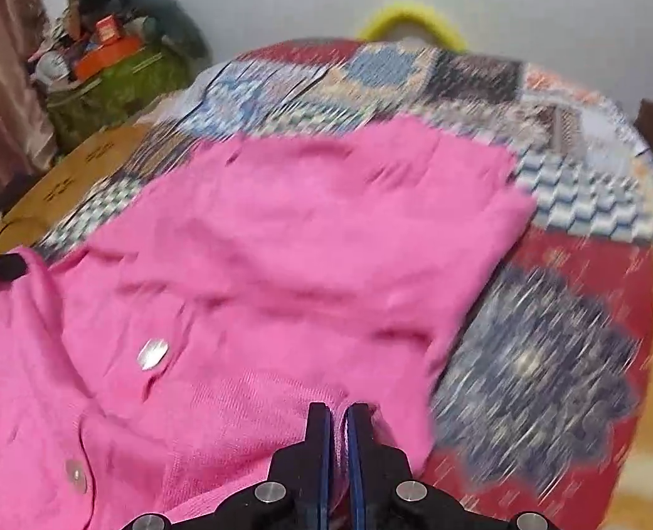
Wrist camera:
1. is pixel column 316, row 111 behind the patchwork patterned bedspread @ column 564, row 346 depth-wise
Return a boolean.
True
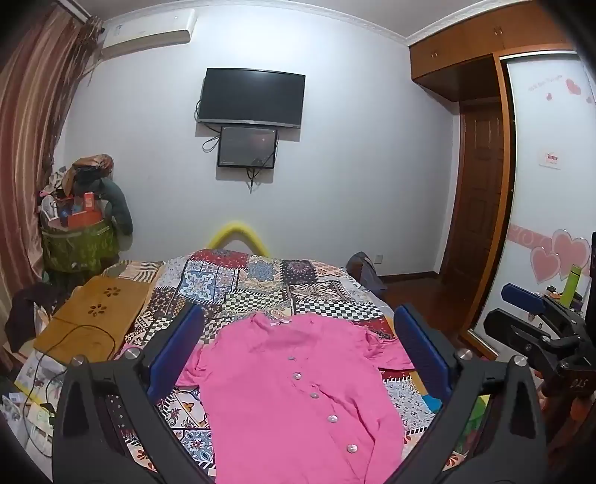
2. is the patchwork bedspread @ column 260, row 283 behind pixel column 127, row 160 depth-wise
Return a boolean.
False
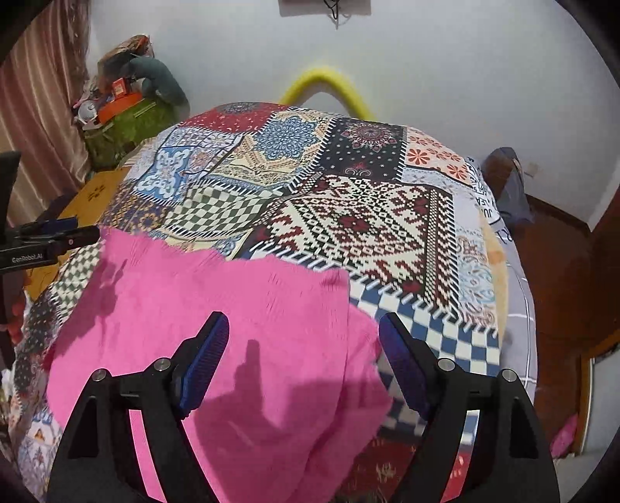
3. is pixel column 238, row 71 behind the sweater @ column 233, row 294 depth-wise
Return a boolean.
True
